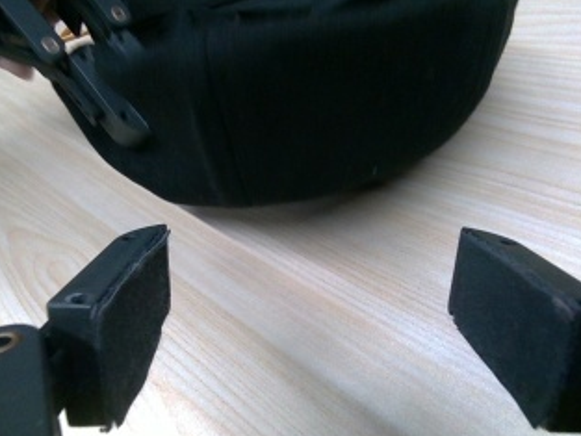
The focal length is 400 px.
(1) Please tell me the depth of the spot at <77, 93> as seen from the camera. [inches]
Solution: That's 6.2 in.
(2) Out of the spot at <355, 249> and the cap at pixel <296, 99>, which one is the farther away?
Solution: the spot at <355, 249>
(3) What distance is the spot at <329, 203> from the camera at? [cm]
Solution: Approximately 19.8 cm.
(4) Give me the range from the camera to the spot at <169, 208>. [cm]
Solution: Around 22.0 cm.
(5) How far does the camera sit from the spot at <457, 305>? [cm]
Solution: 10.0 cm from the camera.
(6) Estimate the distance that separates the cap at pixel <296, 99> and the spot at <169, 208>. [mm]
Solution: It comes to 118 mm.
